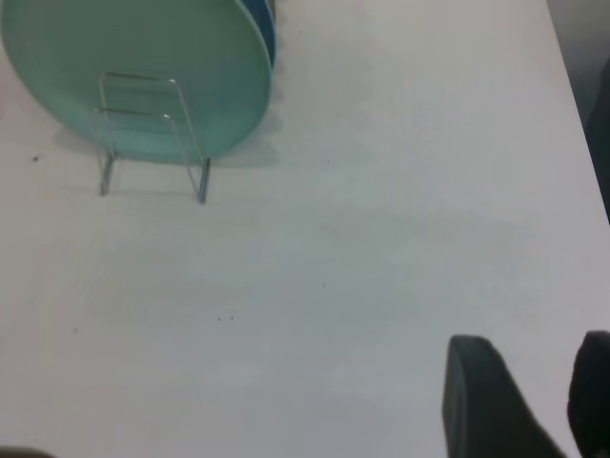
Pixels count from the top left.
Input: Does the point at <150, 420> fall at a range of less than 0.3 m from the camera? Answer yes or no.
Output: no
Input: From the camera's point of view, how much farther is the point at <531, 92> than the point at <346, 343> (m)? Round it. Reply in plain English.
Output: Close to 0.15 m.
Input: What's the distance from my viewpoint to the point at <474, 363> (m)? Round it. Reply in plain English.
Output: That's 0.11 m.
Input: Less than 1 m between the lens and the point at <352, 35>? Answer yes or no.
Output: yes
Input: Estimate the distance between the camera and the point at <578, 397>. Measure in m. Round it. Reply in plain English.
Output: 0.13 m, roughly.
Input: Distance of the point at <165, 116> from the lens (m)? Round it. Reply in plain English.
Output: The point at <165, 116> sits about 0.47 m away.
Input: Could you tell me how far apart the point at <531, 92> and the point at <352, 35> really are (m)? Round it. Reply in plain English.
Output: roughly 0.19 m
